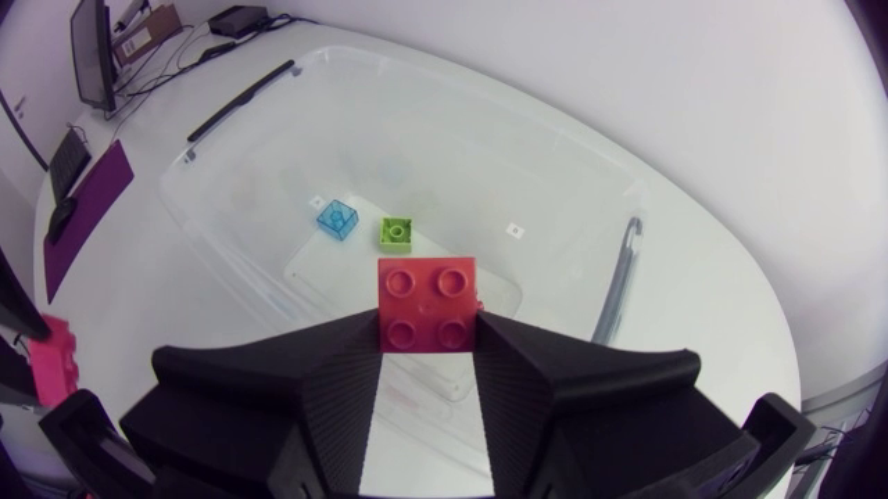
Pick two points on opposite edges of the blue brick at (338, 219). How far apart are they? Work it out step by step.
Actual size ≈ 4.0 cm
Edge pixels: (323, 208), (352, 230)
Size in pixels = √((352 − 323)² + (230 − 208)²) = 36 px
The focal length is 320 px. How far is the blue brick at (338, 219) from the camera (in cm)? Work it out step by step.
Depth = focal length × actual size ÷ size in pixels = 320 × 4.0 ÷ 36 = 35.6 cm
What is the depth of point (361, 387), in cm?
7.4
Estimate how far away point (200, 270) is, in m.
0.306
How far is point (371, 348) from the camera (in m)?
0.084
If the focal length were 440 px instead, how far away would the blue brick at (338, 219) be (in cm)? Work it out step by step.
Depth = focal length × actual size ÷ size in pixels = 440 × 4.0 ÷ 36 = 48.9 cm
